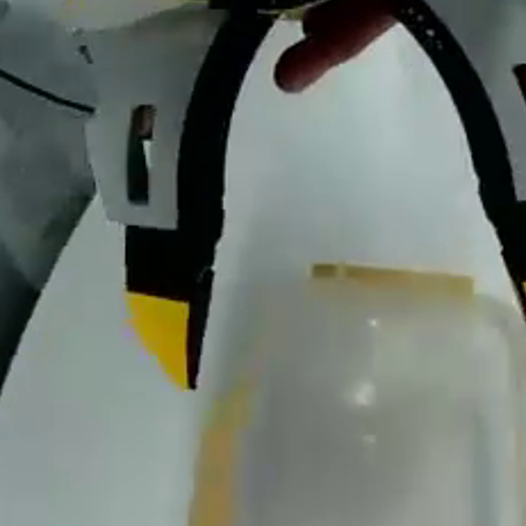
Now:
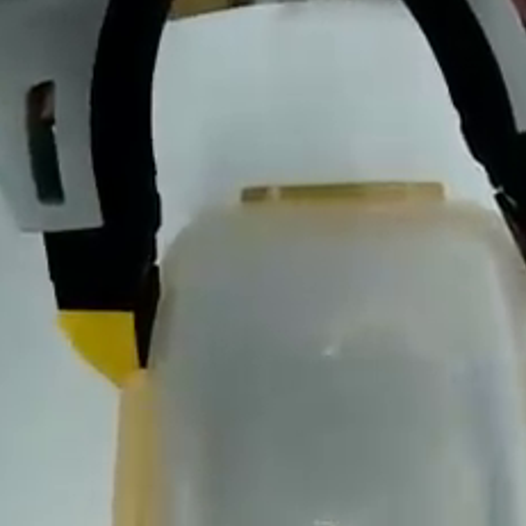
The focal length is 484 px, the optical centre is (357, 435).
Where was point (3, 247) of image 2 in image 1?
hidden
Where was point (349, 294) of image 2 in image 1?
hidden
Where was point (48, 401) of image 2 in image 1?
[270, 186]
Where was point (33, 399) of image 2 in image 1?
[256, 184]
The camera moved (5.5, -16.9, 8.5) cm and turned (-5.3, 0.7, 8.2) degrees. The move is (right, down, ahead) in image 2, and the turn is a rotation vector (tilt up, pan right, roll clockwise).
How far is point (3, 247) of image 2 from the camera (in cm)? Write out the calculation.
Match in image 1: hidden, so can't triangulate
Depth by eye ≈ 22.1 cm
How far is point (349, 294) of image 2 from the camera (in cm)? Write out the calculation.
Match in image 1: hidden, so can't triangulate
Depth by eye ≈ 15.8 cm
